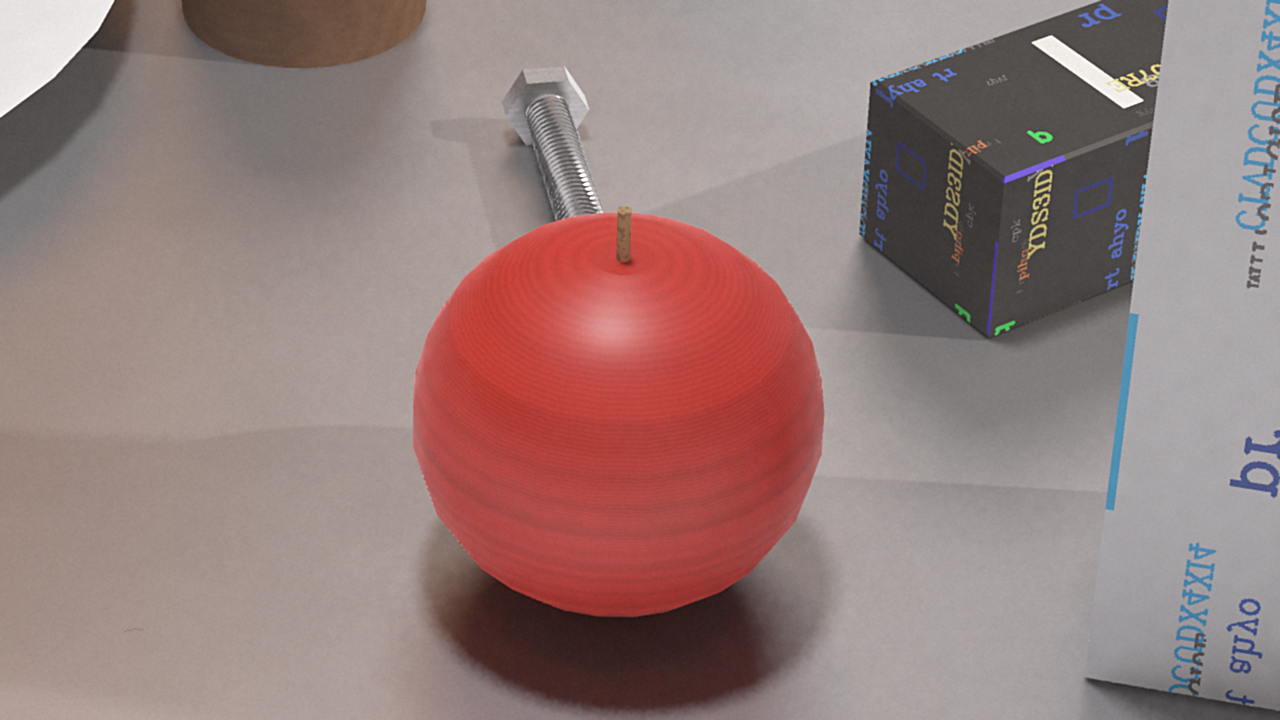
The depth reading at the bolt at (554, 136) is 0.824 m.
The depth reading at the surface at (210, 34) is 0.870 m.
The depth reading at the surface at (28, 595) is 0.718 m.
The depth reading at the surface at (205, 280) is 0.800 m.
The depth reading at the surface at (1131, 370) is 0.666 m.
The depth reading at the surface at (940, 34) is 0.885 m.
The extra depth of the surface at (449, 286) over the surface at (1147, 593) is 0.108 m.
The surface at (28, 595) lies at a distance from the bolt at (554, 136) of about 0.168 m.
